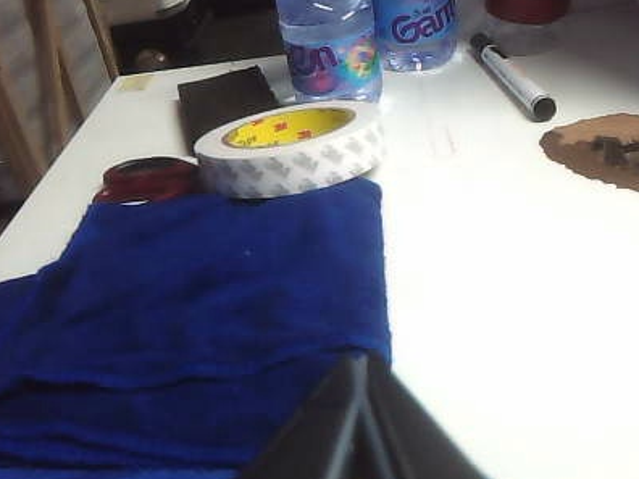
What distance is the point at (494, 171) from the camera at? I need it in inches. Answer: 17 in
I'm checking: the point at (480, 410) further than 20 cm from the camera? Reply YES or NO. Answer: YES
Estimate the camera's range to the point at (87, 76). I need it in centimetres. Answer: 233 cm
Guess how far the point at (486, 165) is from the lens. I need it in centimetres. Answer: 44 cm
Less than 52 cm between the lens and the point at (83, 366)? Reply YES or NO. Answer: YES
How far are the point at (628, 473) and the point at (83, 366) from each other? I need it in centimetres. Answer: 22 cm
